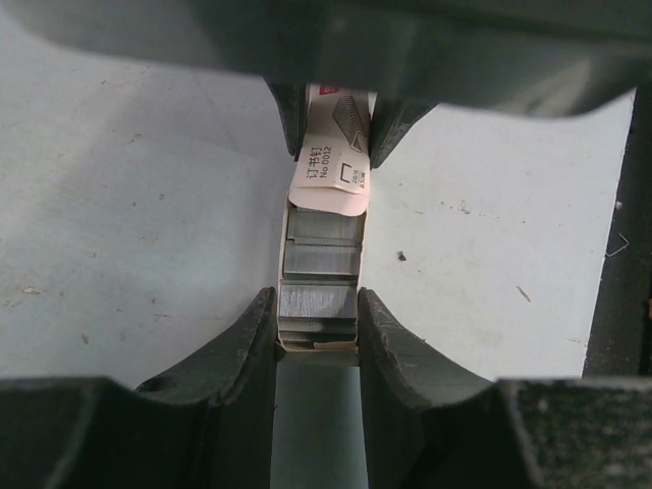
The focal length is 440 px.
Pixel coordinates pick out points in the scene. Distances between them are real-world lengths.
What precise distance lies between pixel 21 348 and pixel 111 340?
30 mm

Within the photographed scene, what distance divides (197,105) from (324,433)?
14.6 cm

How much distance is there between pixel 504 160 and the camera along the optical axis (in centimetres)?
18.6

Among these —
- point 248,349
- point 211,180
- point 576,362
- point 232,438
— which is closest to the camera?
point 232,438

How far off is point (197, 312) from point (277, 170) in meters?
0.066

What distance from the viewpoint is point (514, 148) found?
18.9 centimetres

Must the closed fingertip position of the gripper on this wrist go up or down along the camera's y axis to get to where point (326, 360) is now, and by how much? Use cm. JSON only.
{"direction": "down", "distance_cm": 1.8}

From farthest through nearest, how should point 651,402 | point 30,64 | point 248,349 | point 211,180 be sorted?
1. point 30,64
2. point 211,180
3. point 248,349
4. point 651,402

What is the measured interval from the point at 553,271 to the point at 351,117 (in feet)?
0.311

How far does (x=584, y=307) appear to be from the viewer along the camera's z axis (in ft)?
0.519

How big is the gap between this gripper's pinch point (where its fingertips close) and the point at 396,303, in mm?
29

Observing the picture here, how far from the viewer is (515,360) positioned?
149 millimetres

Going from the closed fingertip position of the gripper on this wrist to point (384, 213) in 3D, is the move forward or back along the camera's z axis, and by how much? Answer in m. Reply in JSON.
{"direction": "forward", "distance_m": 0.023}

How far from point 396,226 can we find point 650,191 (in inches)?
5.00

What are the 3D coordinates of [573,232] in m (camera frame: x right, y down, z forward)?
(0.097, -0.005, 0.172)

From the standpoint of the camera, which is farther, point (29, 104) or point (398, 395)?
point (29, 104)

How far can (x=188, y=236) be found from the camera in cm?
16.6

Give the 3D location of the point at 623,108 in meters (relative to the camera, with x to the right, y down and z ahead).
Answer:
(0.137, -0.063, 0.201)

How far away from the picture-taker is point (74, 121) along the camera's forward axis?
18.9 centimetres

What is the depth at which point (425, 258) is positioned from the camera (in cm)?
16.5

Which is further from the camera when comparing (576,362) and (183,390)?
(576,362)

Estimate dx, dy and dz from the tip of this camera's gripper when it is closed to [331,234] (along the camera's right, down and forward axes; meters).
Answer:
(0.004, -0.022, 0.004)

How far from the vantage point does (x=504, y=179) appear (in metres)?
0.181

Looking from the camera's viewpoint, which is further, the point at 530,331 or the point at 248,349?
the point at 530,331

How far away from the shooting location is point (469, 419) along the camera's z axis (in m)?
0.042

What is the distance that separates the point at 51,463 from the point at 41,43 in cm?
24.1

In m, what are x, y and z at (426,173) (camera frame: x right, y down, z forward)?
(0.042, -0.029, 0.182)
